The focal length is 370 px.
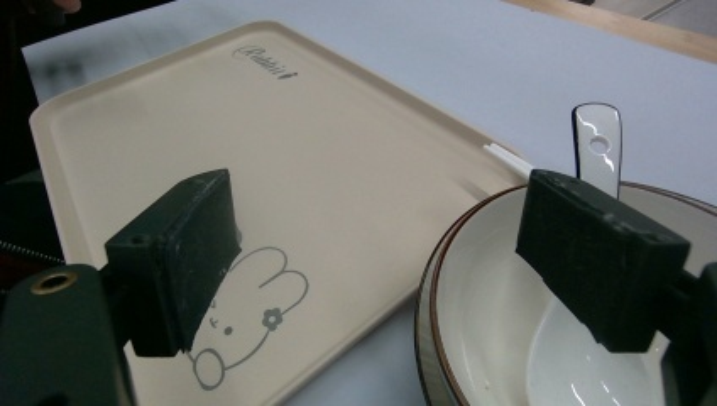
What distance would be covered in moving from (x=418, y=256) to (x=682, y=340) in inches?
5.77

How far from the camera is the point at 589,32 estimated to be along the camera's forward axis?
0.371m

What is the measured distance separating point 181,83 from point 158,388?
31.0cm

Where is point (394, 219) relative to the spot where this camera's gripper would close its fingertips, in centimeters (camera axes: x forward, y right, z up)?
(11.7, 1.4, -0.4)

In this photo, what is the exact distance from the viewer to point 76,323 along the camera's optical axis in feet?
0.181

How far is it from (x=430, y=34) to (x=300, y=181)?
10.11 inches

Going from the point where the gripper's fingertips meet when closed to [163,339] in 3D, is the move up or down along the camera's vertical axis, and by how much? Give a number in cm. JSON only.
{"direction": "down", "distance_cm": 2.0}

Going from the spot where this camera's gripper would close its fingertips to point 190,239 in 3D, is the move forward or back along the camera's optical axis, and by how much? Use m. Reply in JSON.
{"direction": "back", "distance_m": 0.036}

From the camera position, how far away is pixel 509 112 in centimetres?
29.6

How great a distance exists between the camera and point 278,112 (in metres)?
0.326

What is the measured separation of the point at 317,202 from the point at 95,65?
1.275ft

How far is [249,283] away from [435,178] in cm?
13.6

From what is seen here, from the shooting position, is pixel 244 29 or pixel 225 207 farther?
pixel 244 29

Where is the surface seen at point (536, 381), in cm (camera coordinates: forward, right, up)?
(13.5, 6.6, -6.6)

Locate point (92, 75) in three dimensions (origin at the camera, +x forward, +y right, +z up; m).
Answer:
(0.422, -0.308, 0.147)

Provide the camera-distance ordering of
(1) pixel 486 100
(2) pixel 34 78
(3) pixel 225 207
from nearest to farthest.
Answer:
(3) pixel 225 207
(1) pixel 486 100
(2) pixel 34 78

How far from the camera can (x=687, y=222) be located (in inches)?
5.14

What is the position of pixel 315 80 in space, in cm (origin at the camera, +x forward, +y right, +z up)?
(35.5, -4.1, 11.8)

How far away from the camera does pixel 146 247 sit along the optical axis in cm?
6.5

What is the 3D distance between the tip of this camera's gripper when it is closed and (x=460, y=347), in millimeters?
58

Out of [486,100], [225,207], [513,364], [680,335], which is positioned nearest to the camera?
[680,335]

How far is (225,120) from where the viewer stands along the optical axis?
1.068 ft

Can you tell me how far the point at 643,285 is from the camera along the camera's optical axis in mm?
69

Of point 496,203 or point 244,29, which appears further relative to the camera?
point 244,29

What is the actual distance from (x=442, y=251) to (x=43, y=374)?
0.108 metres

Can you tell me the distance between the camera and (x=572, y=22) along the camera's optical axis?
39.1 cm
